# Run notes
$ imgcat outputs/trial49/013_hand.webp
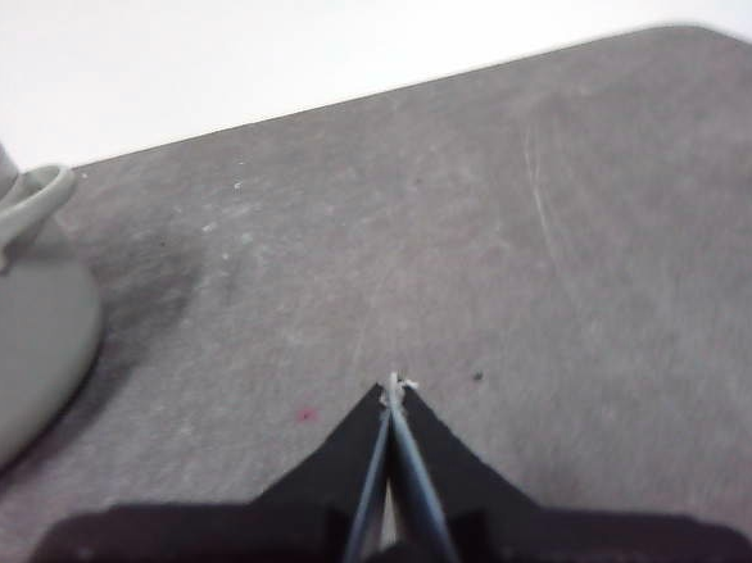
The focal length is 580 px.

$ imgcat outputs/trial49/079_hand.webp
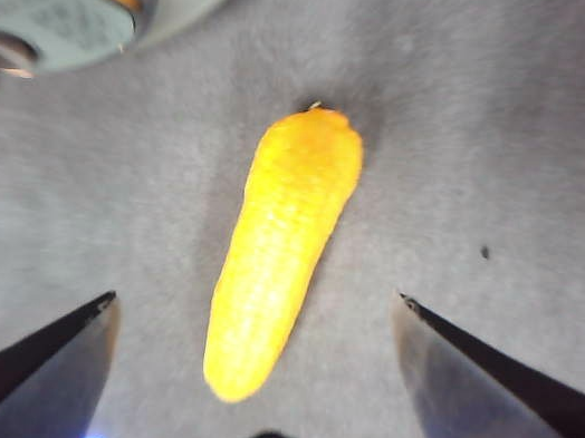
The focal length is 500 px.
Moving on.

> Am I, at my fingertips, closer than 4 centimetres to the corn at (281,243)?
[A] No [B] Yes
A
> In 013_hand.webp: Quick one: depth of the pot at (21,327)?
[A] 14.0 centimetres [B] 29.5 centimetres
B
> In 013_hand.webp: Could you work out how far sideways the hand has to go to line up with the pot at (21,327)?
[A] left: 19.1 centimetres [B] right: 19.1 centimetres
A
